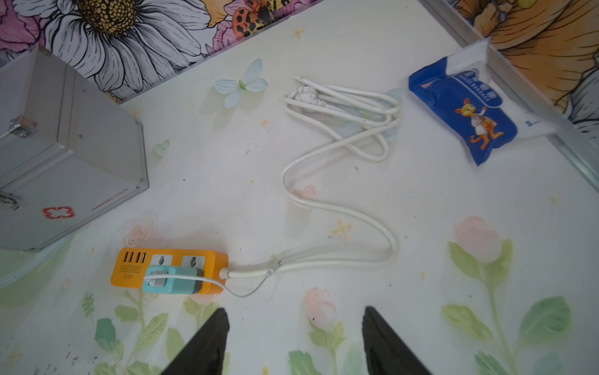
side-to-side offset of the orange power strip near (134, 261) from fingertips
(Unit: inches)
8.7 in left, approximately.
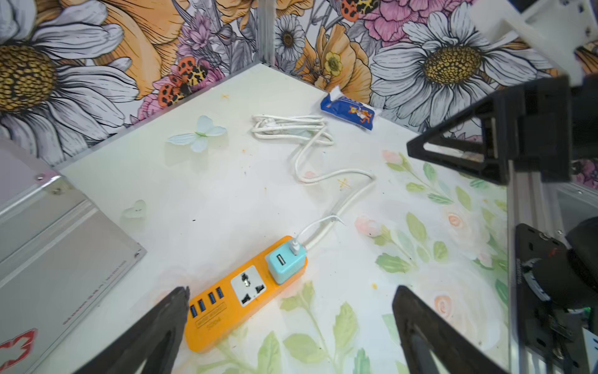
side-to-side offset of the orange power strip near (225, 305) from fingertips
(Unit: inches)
3.1 in left, approximately.
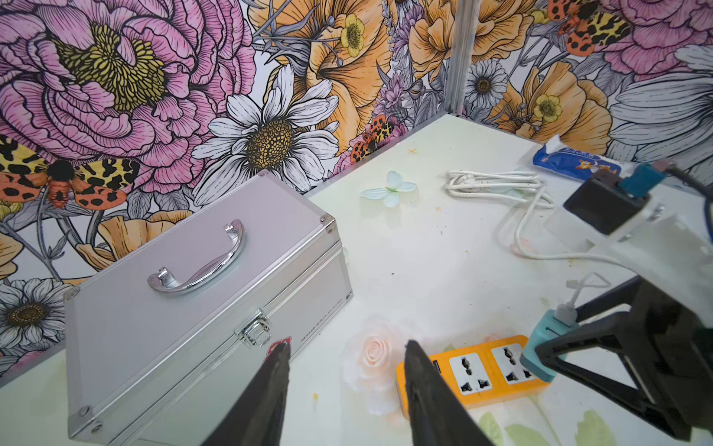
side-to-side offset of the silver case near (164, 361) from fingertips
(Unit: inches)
5.7 in left, approximately.
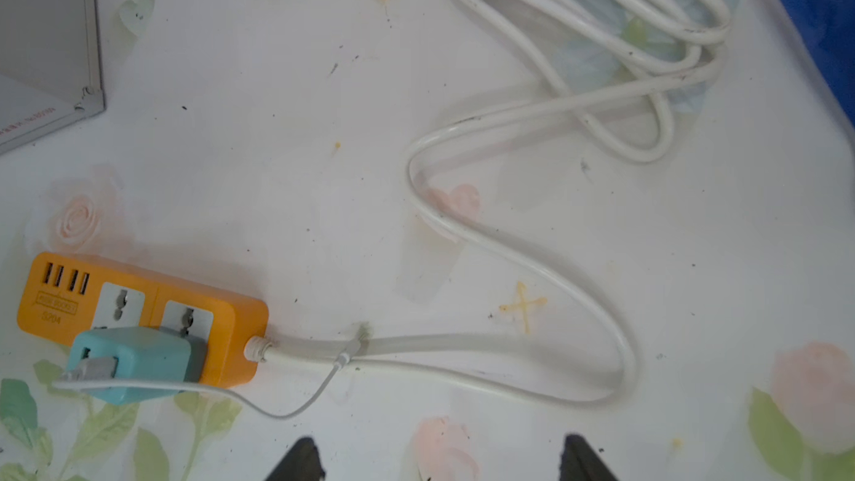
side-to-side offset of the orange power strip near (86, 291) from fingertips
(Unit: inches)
8.9 in left, approximately.
